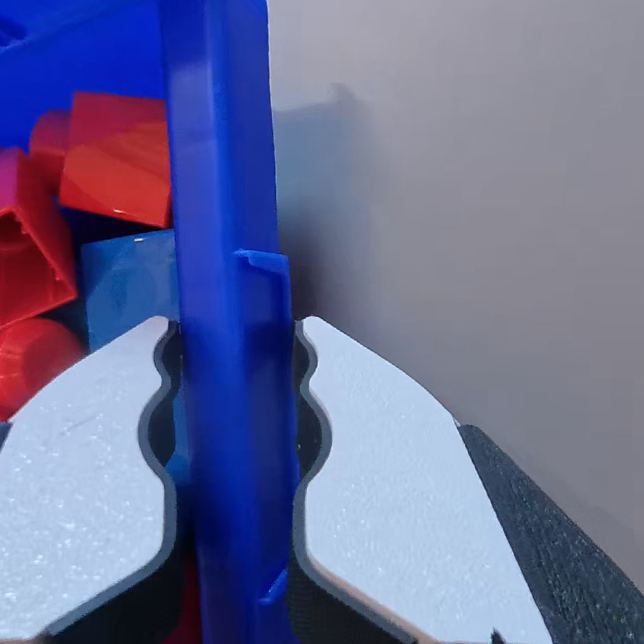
Tell me if the spot at (101, 372) is nearer to the camera than 14 centimeters. Answer: yep
Is the spot at (400, 354) or the spot at (8, 441) the nearer one? Answer: the spot at (8, 441)
Quick one: depth of the spot at (201, 45)? A rough figure will do. Answer: 12 centimeters
